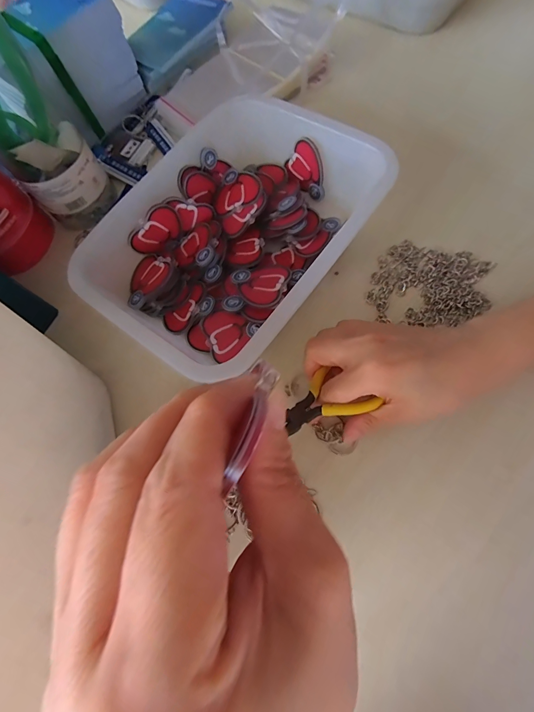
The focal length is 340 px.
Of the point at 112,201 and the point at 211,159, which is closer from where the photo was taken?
the point at 211,159

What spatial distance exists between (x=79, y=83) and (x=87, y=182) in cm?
12.1

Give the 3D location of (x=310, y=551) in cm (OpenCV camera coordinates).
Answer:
(1.1, 5.0, 8.8)

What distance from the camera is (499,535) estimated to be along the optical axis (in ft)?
0.808

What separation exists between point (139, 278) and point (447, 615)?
352mm

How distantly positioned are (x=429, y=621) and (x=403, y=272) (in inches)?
10.40

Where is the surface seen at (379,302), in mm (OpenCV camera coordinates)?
(99, -47, 303)

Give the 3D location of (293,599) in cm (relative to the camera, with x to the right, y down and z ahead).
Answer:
(0.6, 5.9, 8.3)

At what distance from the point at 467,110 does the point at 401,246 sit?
43.0 cm

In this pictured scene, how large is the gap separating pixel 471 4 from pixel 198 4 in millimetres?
342

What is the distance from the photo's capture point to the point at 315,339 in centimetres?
25.7

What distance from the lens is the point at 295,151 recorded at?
0.325 metres

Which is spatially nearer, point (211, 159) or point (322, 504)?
point (322, 504)

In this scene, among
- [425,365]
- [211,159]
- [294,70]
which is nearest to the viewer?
[425,365]

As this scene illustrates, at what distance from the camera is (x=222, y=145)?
0.352m

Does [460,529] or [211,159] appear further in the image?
[211,159]

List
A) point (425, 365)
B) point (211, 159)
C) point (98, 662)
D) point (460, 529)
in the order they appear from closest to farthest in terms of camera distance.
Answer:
point (98, 662)
point (425, 365)
point (460, 529)
point (211, 159)

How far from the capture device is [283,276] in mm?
299

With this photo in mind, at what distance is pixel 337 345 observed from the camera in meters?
0.242

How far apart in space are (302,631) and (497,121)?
742 millimetres

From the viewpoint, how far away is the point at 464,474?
0.855 feet

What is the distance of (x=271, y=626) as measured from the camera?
78mm

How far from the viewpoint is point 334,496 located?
10.21 inches
